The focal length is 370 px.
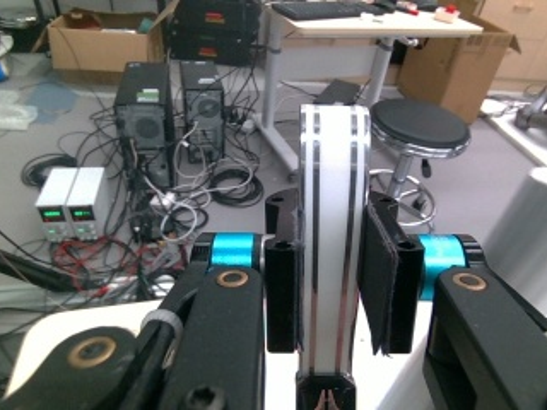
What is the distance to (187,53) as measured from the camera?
245.9 cm

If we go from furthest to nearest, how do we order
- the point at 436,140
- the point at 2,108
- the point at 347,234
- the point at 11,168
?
the point at 2,108, the point at 11,168, the point at 436,140, the point at 347,234

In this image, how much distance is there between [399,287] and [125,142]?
1405 millimetres

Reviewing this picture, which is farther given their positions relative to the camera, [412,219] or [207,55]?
[207,55]

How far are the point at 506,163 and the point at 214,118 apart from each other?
1544 millimetres

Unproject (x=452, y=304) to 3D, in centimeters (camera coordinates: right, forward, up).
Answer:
(3.1, 6.2, -1.7)

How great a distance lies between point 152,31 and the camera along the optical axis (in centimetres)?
210.1

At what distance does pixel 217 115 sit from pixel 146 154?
0.325 meters

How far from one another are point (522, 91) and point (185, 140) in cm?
247.2

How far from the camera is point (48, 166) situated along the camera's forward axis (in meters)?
1.562

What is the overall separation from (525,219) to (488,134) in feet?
8.076

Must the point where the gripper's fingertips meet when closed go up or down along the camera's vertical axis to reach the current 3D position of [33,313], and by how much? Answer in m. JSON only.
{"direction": "down", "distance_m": 0.289}

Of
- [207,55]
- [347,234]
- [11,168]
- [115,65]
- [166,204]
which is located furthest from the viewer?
[207,55]

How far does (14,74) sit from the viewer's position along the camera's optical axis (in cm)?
219.5

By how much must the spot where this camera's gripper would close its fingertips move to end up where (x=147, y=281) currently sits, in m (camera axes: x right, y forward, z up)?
(-0.386, 1.006, -0.218)

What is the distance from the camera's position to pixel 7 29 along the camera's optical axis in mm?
2326

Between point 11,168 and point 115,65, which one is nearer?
point 11,168

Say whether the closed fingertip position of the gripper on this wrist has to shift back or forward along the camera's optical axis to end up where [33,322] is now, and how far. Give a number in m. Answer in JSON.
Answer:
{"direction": "forward", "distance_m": 0.908}

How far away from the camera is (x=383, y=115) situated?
116.2cm

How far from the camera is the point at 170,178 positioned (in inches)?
57.94

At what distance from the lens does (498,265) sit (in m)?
0.070

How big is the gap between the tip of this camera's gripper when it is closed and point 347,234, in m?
0.021

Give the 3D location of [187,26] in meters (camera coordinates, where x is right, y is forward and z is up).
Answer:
(-0.540, 2.358, 1.125)

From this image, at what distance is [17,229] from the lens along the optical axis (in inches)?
50.74

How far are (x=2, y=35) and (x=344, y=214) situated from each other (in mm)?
2799

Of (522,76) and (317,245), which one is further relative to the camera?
(522,76)

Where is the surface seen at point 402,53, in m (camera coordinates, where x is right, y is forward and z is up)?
(0.865, 2.431, 1.012)
